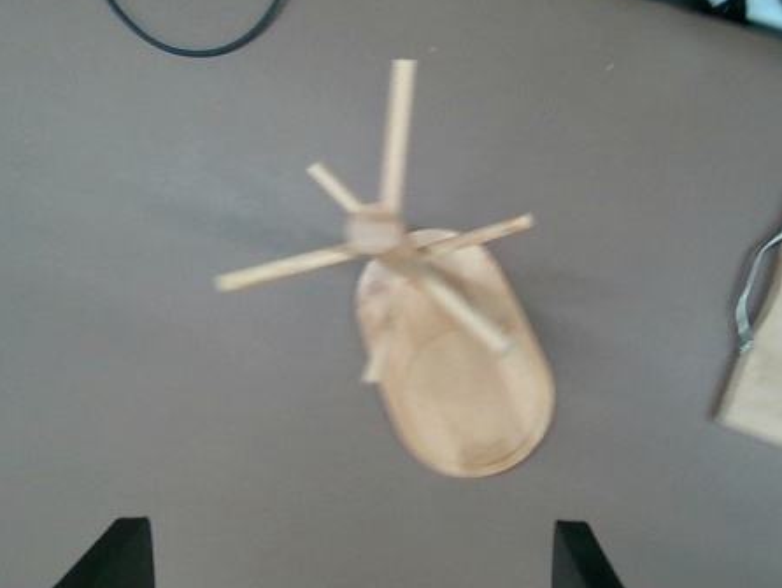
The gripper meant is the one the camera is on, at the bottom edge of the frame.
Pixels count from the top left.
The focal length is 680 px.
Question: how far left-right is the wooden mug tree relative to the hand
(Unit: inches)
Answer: right 2.5 in

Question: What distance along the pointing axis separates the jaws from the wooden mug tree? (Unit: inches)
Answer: around 16.6 in

